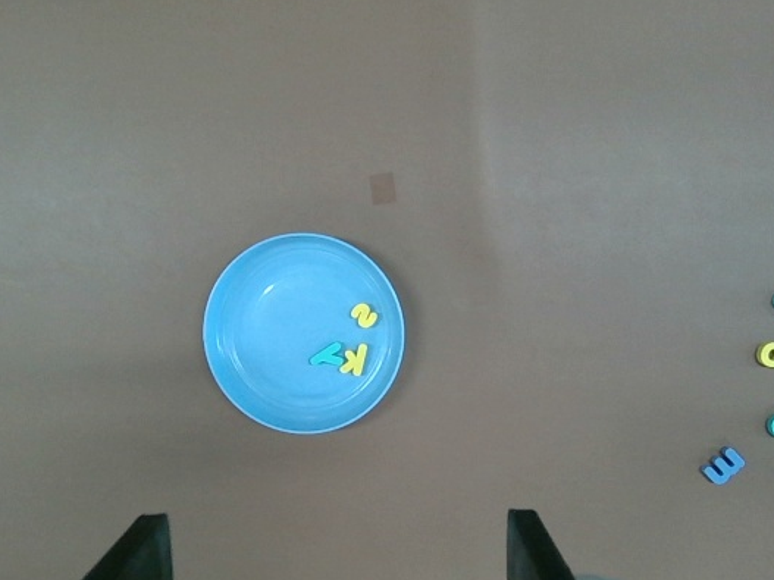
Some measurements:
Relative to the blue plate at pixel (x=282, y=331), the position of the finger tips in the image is lower.
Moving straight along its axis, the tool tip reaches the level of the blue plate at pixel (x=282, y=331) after 416 mm.
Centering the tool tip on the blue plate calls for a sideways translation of 87 mm to the left.
